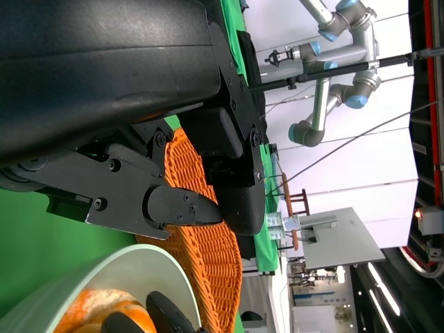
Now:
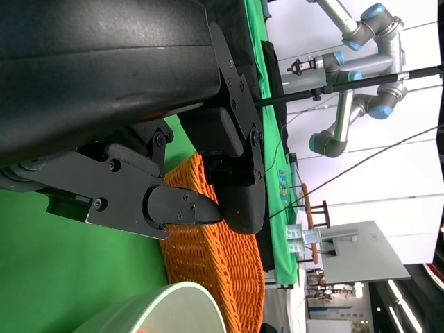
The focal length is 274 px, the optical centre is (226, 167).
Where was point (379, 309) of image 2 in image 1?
[360, 293]
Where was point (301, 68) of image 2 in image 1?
[278, 58]
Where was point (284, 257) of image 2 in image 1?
[265, 244]
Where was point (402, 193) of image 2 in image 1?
[378, 180]
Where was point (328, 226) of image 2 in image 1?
[307, 214]
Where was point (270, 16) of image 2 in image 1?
[247, 6]
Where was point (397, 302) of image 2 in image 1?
[377, 285]
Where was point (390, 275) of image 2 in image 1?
[366, 258]
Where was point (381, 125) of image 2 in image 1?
[356, 114]
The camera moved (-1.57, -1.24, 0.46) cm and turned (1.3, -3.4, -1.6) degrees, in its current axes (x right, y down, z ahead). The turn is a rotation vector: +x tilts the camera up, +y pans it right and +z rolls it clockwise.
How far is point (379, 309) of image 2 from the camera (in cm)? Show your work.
Match in image 1: (360, 293)
Lens distortion: small
Without the rotation = (360, 293) rotated by (-1.3, 3.4, 1.6) degrees = (379, 309)
Shift in x = 379 - 379 = 0 px, too small to triangulate
Depth ≈ 460.9 cm
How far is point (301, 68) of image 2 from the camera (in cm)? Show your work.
Match in image 1: (278, 58)
Lens distortion: small
Without the rotation = (278, 58) rotated by (-1.3, 3.4, 1.6) degrees = (297, 65)
Shift in x = 297 - 301 = -4 px, too small to triangulate
Depth ≈ 135.7 cm
